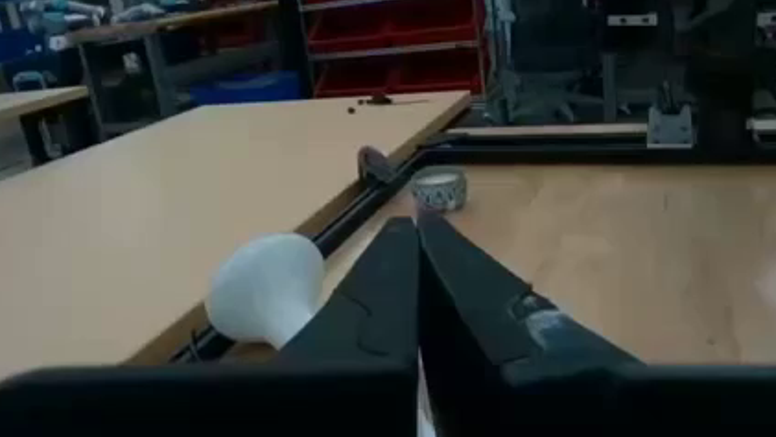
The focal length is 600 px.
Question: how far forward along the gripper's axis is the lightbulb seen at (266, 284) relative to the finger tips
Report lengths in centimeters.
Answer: Approx. 27.4 centimeters

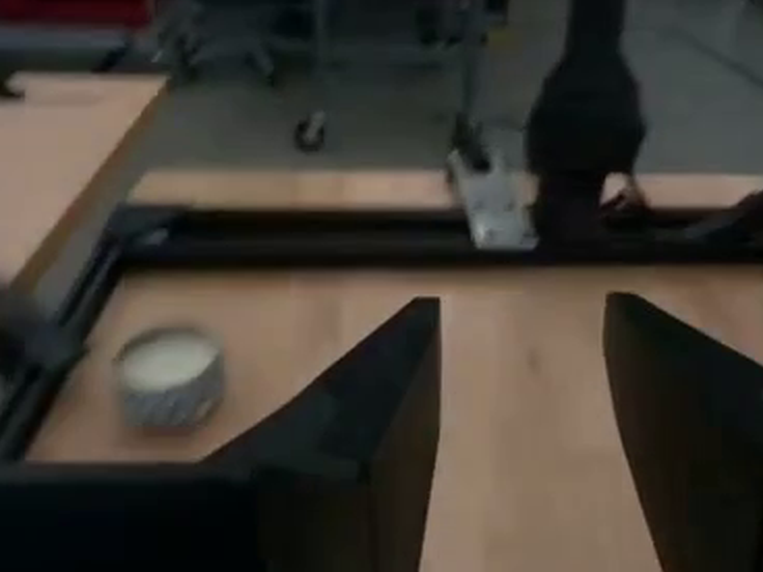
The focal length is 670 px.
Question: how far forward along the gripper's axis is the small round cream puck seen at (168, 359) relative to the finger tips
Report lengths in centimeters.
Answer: Approx. 27.9 centimeters

